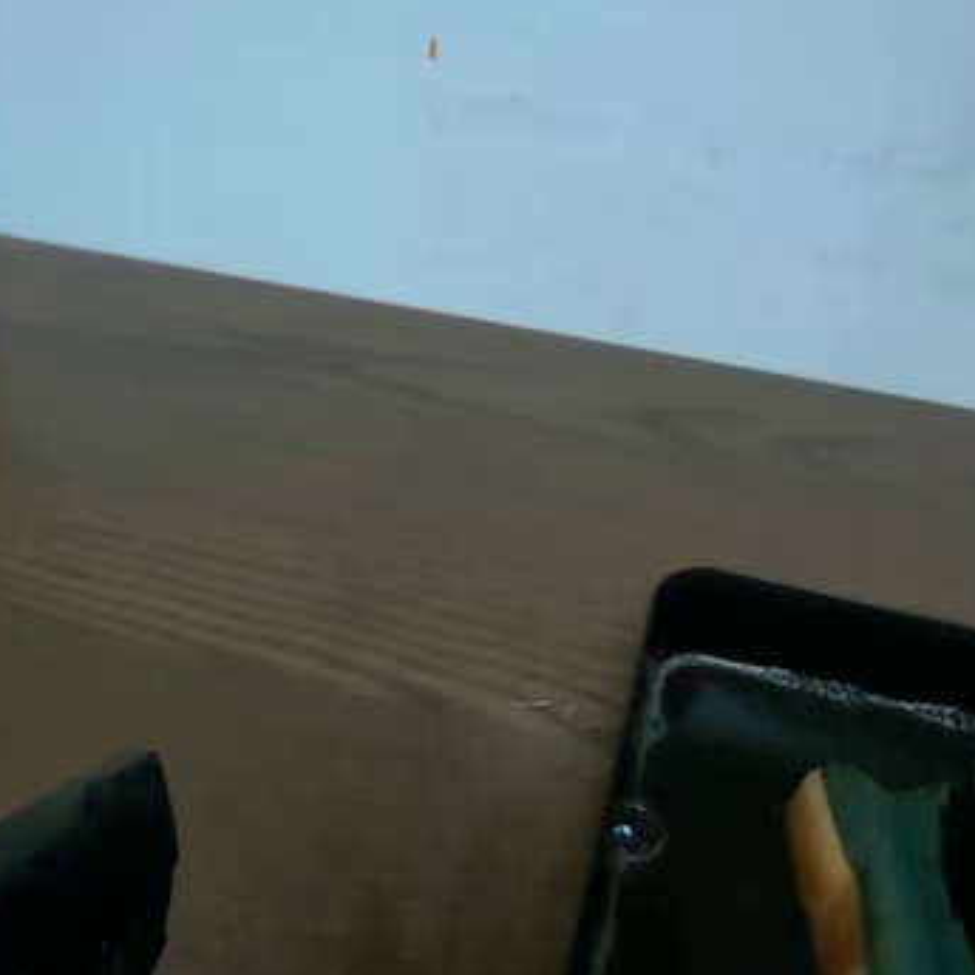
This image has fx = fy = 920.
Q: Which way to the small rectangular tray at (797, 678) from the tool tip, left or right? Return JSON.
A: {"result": "right"}
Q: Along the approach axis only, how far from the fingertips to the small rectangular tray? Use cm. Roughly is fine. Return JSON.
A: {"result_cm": 20}
